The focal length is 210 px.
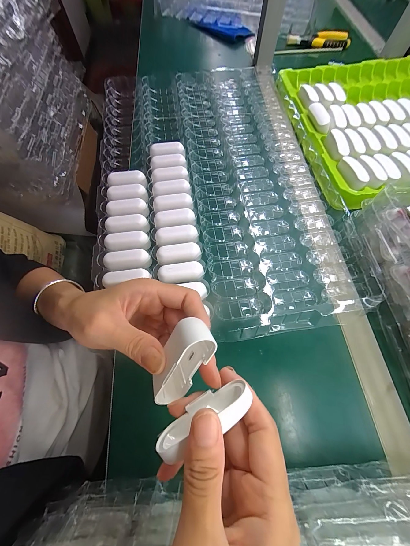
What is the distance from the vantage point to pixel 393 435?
0.24m

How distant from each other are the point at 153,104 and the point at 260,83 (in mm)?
261

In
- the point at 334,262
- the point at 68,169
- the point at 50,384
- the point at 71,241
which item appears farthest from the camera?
the point at 71,241

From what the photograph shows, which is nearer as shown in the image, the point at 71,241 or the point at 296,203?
the point at 296,203

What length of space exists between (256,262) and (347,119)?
0.35 m

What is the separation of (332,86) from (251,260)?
1.501ft

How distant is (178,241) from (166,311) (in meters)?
0.15

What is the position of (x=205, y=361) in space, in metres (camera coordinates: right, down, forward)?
(0.001, 0.059, 0.139)

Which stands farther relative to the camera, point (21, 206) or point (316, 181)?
point (21, 206)

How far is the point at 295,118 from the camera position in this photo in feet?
1.37

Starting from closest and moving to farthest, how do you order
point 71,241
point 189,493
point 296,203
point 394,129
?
point 189,493 → point 296,203 → point 394,129 → point 71,241

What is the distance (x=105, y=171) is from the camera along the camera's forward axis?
362 mm

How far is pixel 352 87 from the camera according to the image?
0.47m

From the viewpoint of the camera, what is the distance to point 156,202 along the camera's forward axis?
0.33 m

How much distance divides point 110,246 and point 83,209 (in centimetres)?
74.4

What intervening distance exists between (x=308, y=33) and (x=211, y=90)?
356 mm

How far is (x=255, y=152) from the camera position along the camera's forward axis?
0.41m

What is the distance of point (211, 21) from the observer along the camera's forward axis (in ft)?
2.11

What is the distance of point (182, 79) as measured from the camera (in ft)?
1.56

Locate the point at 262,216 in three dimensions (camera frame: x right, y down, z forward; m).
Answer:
(0.097, -0.095, 0.350)

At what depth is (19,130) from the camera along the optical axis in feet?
1.84

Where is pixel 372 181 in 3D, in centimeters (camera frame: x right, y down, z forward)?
(27.2, -14.9, 33.9)

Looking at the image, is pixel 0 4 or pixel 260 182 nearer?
pixel 260 182
